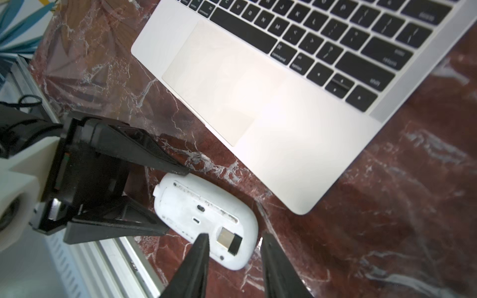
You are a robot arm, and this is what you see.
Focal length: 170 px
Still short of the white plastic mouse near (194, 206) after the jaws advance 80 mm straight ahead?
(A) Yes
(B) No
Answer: (B) No
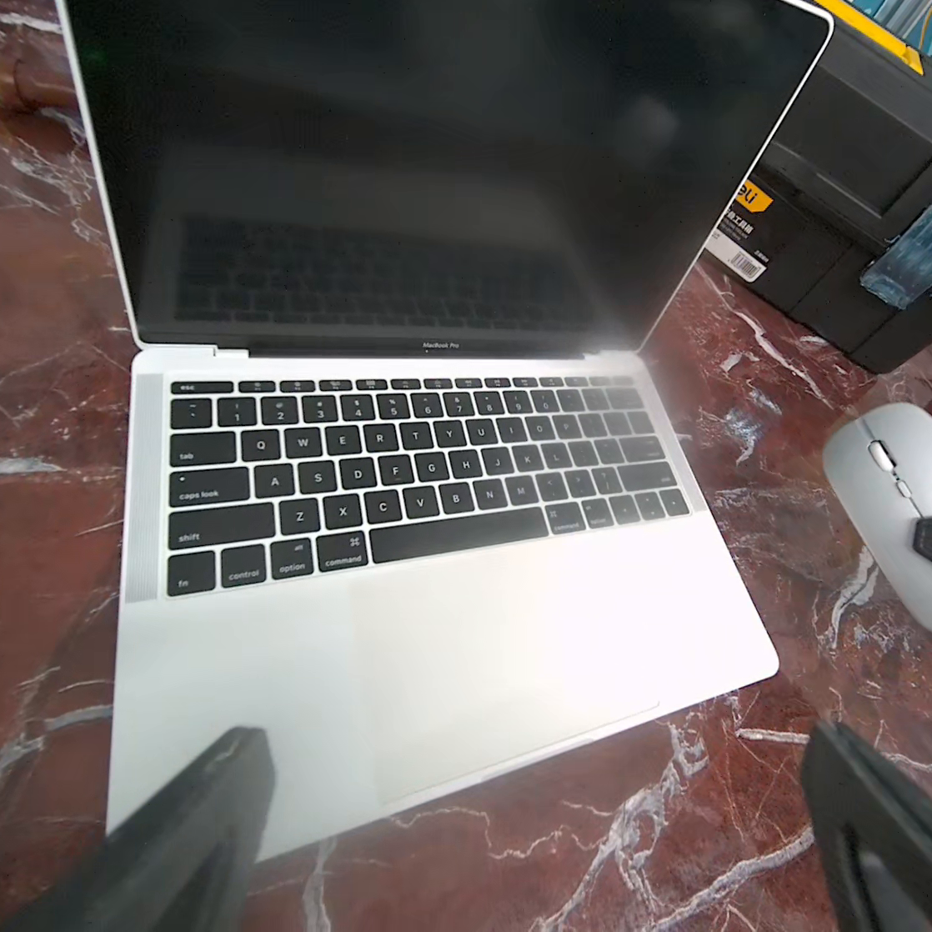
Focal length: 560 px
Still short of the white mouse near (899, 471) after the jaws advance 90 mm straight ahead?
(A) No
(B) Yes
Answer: (B) Yes
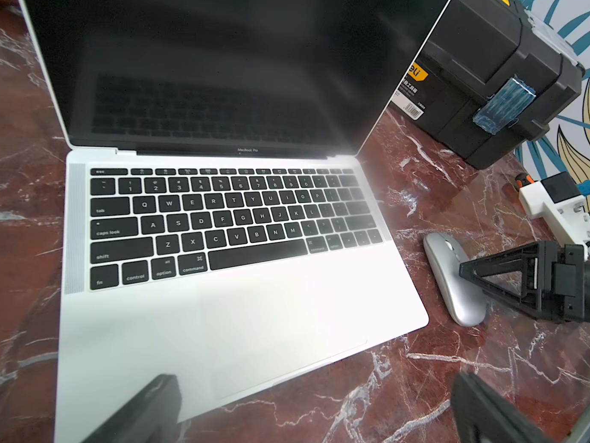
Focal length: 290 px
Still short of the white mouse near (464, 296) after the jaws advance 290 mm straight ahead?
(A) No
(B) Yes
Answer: (A) No
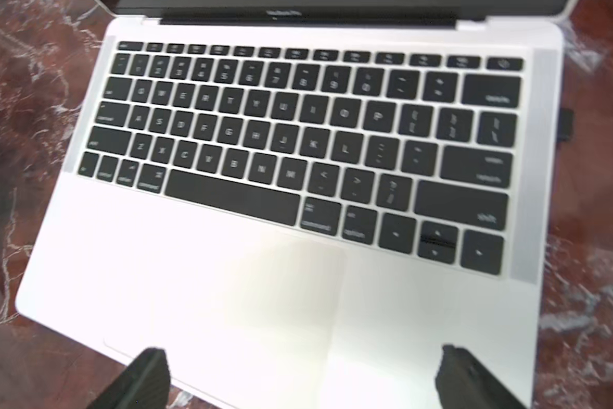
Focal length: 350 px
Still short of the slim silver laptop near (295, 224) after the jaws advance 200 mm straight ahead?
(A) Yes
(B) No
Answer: (B) No
